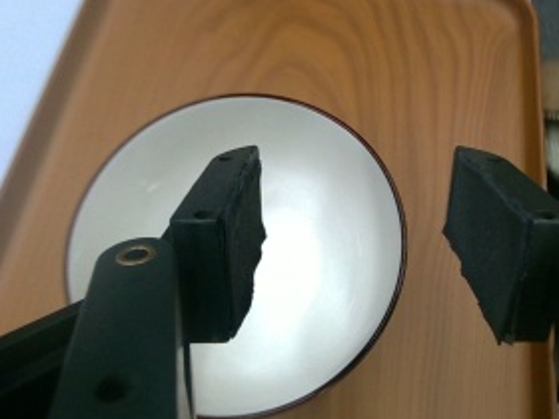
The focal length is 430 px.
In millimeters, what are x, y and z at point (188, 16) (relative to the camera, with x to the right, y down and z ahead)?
(-55, -119, 272)

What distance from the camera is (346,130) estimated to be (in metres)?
0.159

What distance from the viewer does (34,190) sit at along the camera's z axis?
24.2 centimetres

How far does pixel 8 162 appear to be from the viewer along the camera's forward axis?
254mm

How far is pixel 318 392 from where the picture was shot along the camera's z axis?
0.135 m

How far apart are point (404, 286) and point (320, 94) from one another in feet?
0.377

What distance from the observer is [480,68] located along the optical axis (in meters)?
0.236

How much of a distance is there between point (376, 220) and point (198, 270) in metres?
0.086

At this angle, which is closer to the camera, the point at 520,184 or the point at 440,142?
the point at 520,184

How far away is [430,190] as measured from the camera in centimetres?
21.4

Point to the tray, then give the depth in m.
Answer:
[354, 42], 0.252 m

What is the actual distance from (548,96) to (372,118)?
4.03 inches

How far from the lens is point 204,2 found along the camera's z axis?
275 mm

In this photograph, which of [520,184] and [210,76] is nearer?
[520,184]

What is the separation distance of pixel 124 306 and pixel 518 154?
213 millimetres

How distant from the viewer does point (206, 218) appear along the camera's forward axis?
0.082 metres

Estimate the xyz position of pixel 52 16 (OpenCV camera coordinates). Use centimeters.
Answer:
(-14.2, -12.2, 28.7)
